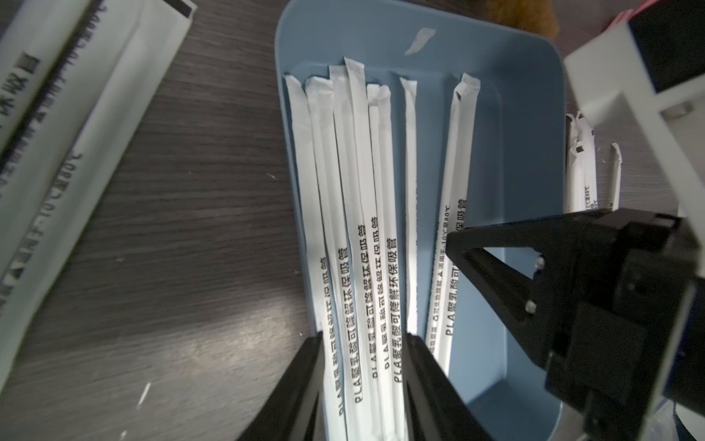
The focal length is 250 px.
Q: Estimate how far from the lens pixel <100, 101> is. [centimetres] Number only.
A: 9.3
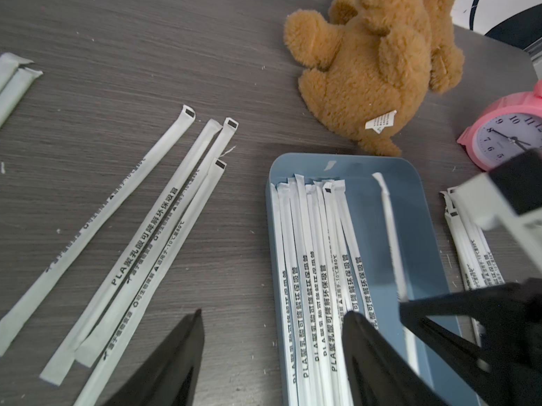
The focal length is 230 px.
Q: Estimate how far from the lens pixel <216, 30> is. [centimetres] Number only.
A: 29.5
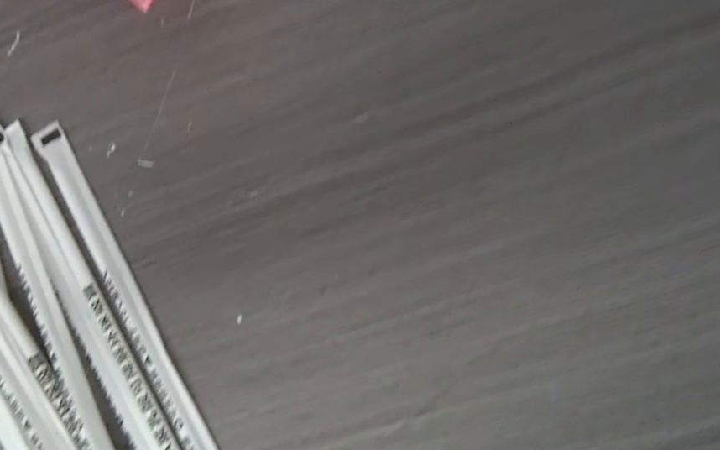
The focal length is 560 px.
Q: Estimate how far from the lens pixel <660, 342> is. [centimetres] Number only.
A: 26.0
